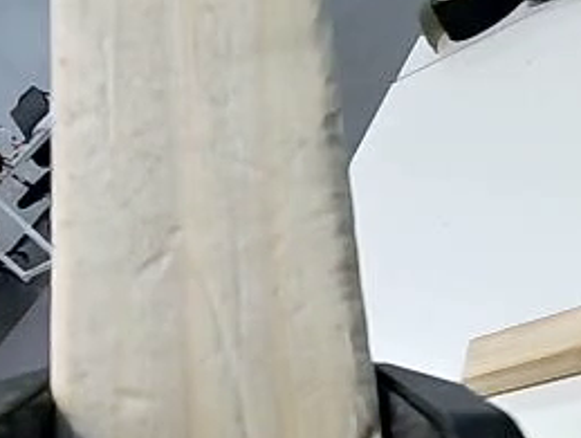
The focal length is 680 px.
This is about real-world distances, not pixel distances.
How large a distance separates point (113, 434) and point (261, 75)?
0.051m

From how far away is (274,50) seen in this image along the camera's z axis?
0.322ft

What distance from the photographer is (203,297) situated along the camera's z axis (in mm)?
83

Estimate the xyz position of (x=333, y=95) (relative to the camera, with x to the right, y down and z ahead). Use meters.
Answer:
(0.005, -0.016, 0.095)

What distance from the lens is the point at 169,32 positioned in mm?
101

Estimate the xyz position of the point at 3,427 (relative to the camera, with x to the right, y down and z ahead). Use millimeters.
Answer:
(-29, 21, 65)

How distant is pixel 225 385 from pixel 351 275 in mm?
21

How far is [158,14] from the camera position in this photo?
0.102 meters

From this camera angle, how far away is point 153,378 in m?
0.078

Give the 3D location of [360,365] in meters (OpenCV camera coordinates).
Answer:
(0.008, 0.017, 0.078)

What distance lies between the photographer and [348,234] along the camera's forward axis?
0.284ft

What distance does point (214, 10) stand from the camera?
102 mm

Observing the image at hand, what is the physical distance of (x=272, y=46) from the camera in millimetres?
99

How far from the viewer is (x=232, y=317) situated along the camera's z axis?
0.082 metres
